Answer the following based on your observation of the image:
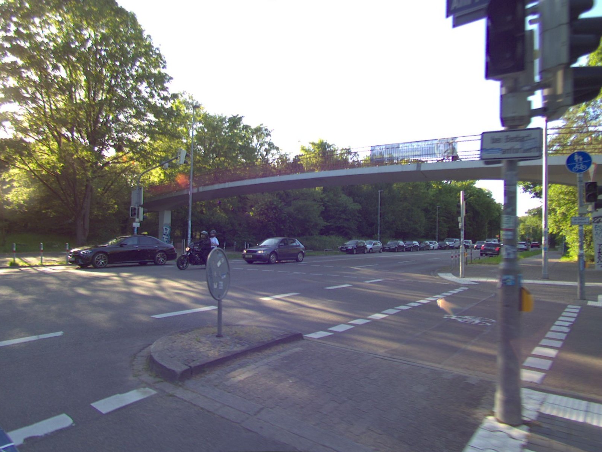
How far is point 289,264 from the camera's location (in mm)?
18104

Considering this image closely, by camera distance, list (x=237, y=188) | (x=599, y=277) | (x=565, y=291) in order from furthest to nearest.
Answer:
(x=237, y=188) → (x=599, y=277) → (x=565, y=291)

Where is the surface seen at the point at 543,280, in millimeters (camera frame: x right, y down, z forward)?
(8605, 1877, 14025)

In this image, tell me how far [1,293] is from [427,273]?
49.0ft

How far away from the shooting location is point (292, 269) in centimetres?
1592

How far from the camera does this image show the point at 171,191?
34928 millimetres

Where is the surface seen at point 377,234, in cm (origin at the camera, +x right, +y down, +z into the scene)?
(1095, 126, 5505)

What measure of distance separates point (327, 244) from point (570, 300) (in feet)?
112

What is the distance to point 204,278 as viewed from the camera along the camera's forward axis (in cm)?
1175

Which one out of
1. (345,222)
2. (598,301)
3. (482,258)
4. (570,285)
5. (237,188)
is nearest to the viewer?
(598,301)

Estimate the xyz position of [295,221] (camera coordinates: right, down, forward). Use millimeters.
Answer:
(-558, -444, 37814)

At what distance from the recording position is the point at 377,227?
5673 cm

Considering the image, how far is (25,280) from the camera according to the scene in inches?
384

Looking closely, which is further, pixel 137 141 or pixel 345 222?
pixel 345 222

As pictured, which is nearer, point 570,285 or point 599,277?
point 570,285

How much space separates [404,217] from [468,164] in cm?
4819

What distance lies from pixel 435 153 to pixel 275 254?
10333 mm

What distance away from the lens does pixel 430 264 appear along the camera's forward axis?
22.7 meters

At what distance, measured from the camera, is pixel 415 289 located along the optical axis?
11.5 m

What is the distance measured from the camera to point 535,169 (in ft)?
63.9

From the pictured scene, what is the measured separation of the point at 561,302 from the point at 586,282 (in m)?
4.84

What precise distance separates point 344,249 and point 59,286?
32.1 m

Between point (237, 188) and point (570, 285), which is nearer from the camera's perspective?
point (570, 285)
